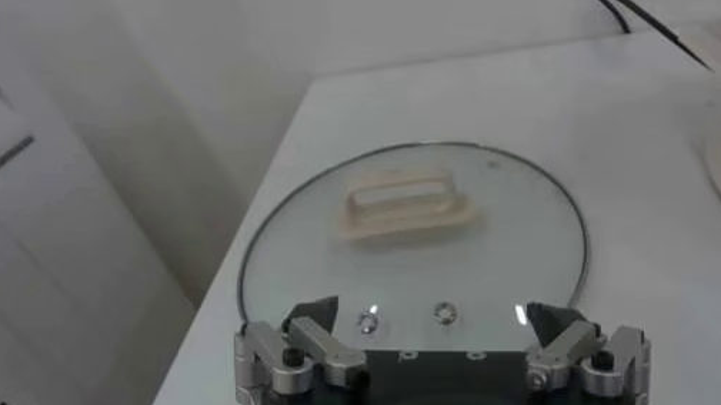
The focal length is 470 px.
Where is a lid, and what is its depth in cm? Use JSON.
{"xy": [430, 233], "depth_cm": 39.0}
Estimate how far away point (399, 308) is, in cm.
33.4
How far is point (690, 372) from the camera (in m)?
0.27
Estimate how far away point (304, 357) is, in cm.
15.9
